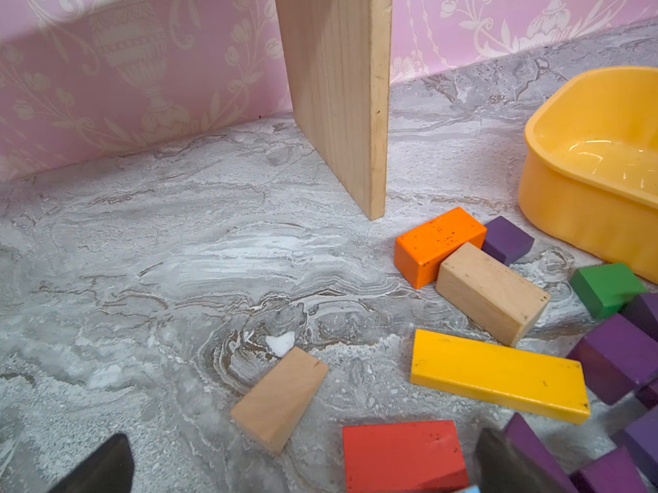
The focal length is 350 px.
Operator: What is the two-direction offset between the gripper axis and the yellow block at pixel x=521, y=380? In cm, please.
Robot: The gripper should go 12.1 cm right and 6.2 cm down.
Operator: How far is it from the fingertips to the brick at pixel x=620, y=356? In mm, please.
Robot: About 188 mm straight-line.
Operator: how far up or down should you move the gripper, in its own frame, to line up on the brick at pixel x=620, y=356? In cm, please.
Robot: The up/down offset of the brick at pixel x=620, y=356 from the tool axis, in gripper coordinates, is 4.2 cm down.
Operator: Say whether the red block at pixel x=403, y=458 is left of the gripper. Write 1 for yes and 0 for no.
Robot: 0
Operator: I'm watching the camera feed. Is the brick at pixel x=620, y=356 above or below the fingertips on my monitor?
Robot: In the image, the brick at pixel x=620, y=356 is above the fingertips.
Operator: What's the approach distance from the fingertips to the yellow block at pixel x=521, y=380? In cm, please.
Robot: 8.1 cm more.
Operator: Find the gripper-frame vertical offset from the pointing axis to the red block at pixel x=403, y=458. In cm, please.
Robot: For the arm to point straight at the red block at pixel x=403, y=458, its up/down shift in gripper coordinates is 8.3 cm down.
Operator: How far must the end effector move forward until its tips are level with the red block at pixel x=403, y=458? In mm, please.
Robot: Around 52 mm to go.
